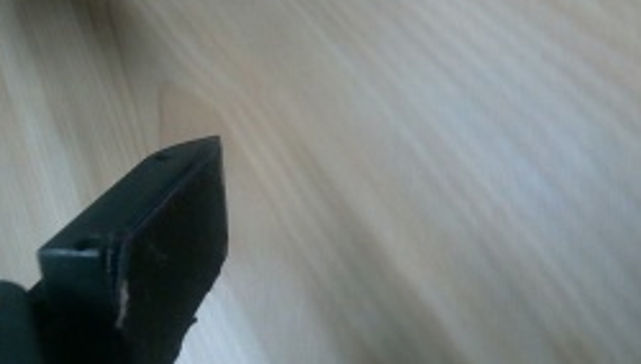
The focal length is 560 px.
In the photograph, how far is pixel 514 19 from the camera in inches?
6.76

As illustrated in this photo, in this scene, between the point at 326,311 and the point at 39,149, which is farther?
the point at 39,149

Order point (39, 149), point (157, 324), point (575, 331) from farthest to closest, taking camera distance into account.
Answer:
point (39, 149)
point (575, 331)
point (157, 324)

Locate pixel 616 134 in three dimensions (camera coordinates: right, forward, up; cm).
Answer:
(8.2, 14.5, 1.3)

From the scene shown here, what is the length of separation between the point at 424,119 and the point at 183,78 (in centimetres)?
8.3

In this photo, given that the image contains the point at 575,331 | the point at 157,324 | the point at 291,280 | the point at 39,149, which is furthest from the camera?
the point at 39,149

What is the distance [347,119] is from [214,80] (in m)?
0.05

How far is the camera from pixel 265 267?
0.15 metres

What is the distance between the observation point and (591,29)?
0.16 meters

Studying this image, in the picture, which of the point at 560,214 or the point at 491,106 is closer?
the point at 560,214

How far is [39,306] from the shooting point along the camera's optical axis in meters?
0.07

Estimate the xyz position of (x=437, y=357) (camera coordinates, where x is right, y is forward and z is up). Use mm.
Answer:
(28, 130, -41)

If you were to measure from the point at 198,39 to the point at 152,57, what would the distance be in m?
0.02

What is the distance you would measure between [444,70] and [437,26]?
0.02 m

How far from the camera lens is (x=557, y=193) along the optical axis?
142mm

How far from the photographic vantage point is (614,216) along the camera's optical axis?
13.5 cm

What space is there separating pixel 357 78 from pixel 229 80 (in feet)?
0.14

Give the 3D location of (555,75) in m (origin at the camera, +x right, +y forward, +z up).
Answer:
(0.070, 0.158, 0.032)

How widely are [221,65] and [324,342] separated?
99mm

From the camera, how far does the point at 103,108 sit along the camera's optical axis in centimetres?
19.1

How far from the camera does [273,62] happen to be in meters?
0.18

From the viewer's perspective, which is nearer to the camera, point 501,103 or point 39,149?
point 501,103

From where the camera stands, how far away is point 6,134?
0.19m
